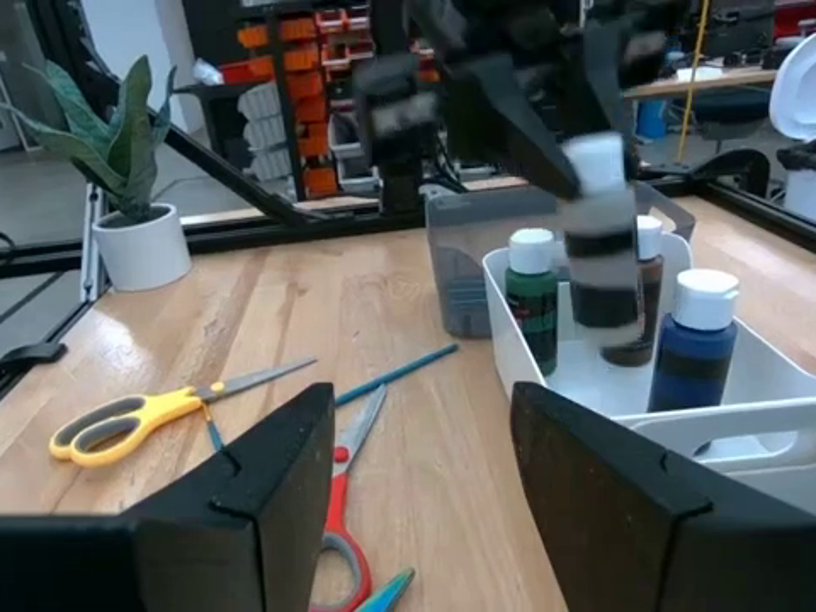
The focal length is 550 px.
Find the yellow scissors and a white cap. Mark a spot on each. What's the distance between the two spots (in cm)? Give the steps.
Yellow scissors: at (99, 439), depth ≈ 38.1 cm
White cap: at (708, 288), depth ≈ 26.6 cm
Offset across the image ≈ 36.7 cm
Depth offset = 38.1 - 26.6 = 11.5 cm
Total distance = sqrt(offset across the image^2 + depth offset^2) = sqrt(36.7^2 + 11.5^2) = 38.5 cm
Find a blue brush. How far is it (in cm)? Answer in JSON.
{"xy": [436, 356], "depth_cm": 42.3}
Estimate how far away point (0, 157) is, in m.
5.323
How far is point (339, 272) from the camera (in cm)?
59.8
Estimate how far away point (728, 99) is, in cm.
276.6
